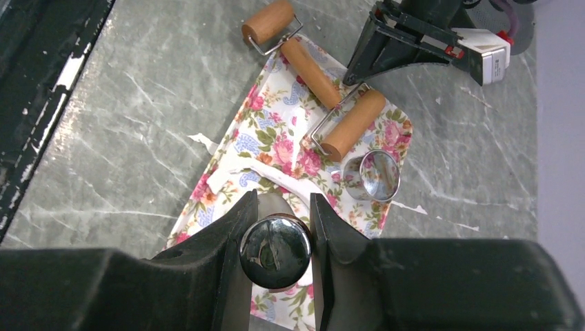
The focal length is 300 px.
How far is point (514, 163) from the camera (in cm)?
52.8
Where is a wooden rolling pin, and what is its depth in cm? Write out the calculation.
Location: (346, 134)
Opposite edges: (344, 117), (363, 132)
Span in the image = √((363 − 344)² + (132 − 117)²) = 24 px
Real span ≈ 2.9 cm
Distance from the camera = focal length × real span / span in the image = 300 × 2.9 / 24 = 36.2 cm
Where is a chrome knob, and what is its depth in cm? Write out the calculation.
Location: (274, 246)
Opposite edges: (275, 214), (275, 288)
Span in the image = 288 − 214 = 74 px
Real span ≈ 2.4 cm
Distance from the camera = focal length × real span / span in the image = 300 × 2.4 / 74 = 9.7 cm
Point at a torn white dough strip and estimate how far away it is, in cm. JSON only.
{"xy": [301, 187], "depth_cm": 32.4}
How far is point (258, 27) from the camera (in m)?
0.31
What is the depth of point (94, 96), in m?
0.27
